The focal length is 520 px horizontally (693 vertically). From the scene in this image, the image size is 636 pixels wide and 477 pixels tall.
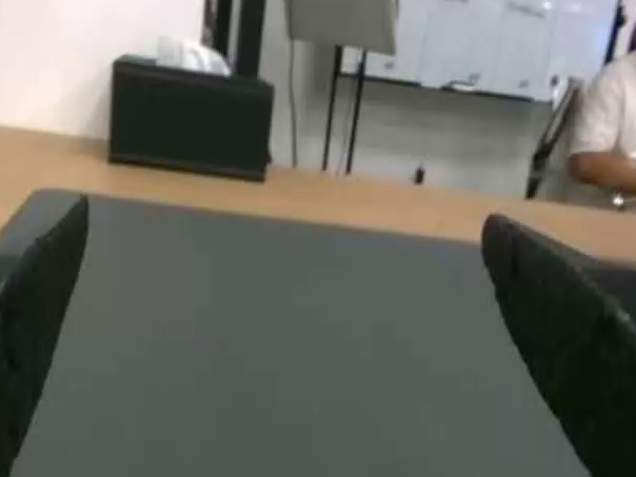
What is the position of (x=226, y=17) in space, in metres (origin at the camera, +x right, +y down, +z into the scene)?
(-0.243, -0.441, 1.337)

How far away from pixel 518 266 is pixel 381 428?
0.183 m

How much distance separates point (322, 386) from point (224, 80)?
41.1 centimetres

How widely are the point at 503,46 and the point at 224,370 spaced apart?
319.1cm

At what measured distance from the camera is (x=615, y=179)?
196.9 centimetres

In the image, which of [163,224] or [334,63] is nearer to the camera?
[163,224]

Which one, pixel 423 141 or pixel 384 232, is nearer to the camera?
pixel 384 232

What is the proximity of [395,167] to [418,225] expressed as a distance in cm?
269.0

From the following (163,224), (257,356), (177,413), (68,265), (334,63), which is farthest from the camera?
(334,63)

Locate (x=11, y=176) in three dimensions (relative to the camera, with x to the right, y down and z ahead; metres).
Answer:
(-0.332, -0.051, 0.513)

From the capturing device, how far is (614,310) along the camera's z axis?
98 millimetres

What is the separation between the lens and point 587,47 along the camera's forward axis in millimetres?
3306

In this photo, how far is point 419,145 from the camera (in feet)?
10.902

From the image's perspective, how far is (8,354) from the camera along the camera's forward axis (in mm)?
85

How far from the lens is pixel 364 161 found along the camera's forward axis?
323.2cm

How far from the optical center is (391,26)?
5.906ft

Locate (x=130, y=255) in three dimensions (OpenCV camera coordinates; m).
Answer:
(-0.153, 0.010, 0.401)

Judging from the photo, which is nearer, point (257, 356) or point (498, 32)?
point (257, 356)

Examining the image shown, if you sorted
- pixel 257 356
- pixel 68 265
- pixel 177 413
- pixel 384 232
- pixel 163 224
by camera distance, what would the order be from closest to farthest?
1. pixel 68 265
2. pixel 177 413
3. pixel 257 356
4. pixel 163 224
5. pixel 384 232

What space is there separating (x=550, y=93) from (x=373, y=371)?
3.310 m

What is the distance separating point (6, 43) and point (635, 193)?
196.7cm

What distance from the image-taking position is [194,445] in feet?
0.801

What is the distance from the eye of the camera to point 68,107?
71.0 cm
